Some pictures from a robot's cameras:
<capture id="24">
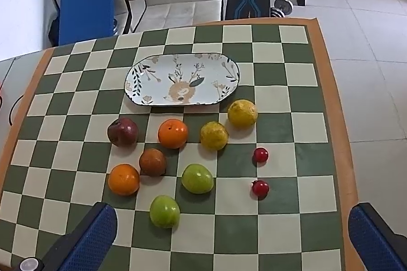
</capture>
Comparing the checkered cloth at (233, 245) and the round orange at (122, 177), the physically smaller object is the round orange.
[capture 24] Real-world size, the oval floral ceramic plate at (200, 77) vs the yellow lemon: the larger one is the oval floral ceramic plate.
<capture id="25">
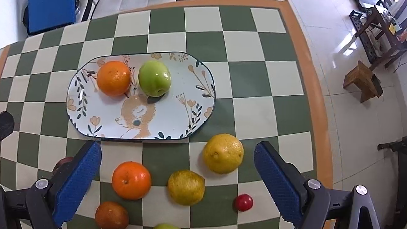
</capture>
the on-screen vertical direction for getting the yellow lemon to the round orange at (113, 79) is up
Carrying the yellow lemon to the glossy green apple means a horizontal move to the left in the frame.
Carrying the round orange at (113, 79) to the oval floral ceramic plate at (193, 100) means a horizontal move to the right in the frame.
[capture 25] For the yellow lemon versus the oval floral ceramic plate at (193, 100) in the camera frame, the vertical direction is down.
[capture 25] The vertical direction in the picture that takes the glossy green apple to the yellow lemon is down.
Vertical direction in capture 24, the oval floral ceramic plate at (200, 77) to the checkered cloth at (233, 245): down.
